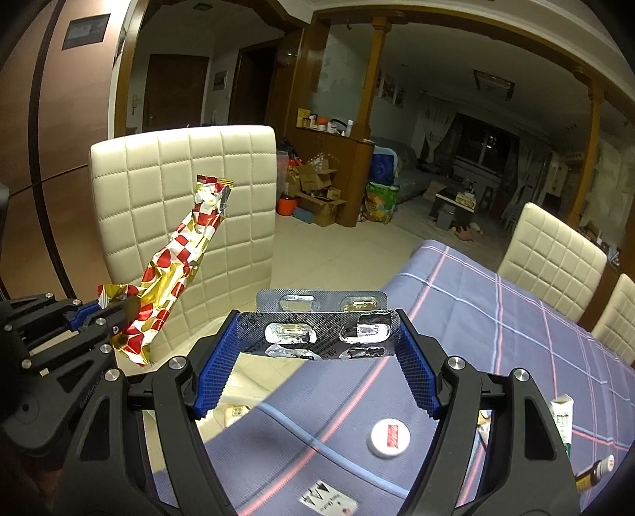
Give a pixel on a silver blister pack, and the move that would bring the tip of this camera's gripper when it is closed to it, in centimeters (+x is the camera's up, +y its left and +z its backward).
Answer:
(326,330), offset (0.4, -0.3, 2.8)

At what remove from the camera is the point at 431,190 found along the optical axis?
4.202 metres

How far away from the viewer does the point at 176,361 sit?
6.7cm

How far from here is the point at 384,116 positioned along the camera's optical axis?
12.335 ft

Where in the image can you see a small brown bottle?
(593, 474)

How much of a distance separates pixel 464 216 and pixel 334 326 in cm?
349.1

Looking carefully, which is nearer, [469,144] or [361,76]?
[361,76]

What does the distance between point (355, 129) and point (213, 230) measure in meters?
2.244

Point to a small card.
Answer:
(328, 502)

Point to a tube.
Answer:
(564,417)

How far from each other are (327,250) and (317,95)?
176.6 centimetres

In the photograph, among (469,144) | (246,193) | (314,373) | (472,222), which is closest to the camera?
(314,373)

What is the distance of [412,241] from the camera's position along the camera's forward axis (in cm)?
248.1

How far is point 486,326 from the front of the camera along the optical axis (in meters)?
0.329

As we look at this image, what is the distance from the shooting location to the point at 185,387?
61 millimetres

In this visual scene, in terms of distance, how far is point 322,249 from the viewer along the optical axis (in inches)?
79.25

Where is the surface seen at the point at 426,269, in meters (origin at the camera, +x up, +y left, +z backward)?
(-0.031, -0.221, -0.458)

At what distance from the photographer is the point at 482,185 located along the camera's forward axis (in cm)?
464.6

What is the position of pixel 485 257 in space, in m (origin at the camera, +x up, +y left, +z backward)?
(-0.039, -2.102, -2.518)

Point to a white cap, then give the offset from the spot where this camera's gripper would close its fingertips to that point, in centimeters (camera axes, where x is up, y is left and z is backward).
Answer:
(388,436), offset (-12.7, -6.3, -3.9)

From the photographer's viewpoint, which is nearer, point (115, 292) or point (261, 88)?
point (115, 292)

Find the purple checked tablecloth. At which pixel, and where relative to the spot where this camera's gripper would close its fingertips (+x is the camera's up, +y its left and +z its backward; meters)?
(496, 318), offset (-0.082, -0.331, -0.222)

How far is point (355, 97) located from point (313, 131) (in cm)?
64.4
